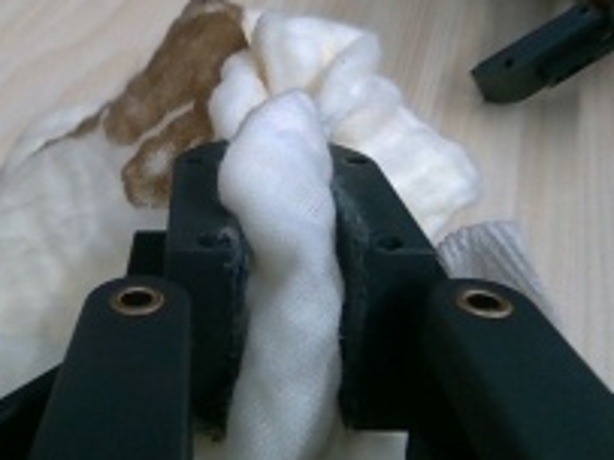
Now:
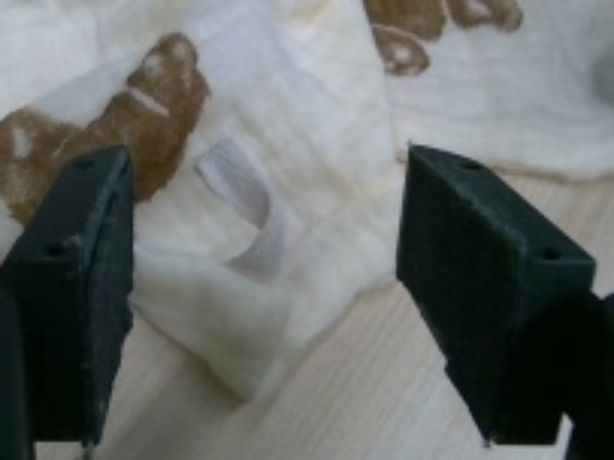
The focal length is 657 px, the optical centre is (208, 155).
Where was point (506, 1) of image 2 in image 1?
hidden
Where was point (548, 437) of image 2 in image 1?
on the gripper
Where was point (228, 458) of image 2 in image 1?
out of view
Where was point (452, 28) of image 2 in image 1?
hidden
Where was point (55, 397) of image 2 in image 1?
on the gripper
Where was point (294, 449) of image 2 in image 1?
out of view
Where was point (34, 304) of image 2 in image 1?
on the gripper
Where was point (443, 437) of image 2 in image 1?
out of view
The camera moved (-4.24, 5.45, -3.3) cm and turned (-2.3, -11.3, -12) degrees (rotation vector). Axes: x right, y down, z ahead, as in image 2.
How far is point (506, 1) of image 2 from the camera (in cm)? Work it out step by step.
In image 1: hidden, so can't triangulate
Depth ≈ 22.3 cm
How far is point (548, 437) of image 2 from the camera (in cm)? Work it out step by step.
In image 1: it moves with the camera, so can't triangulate
Depth ≈ 7.5 cm
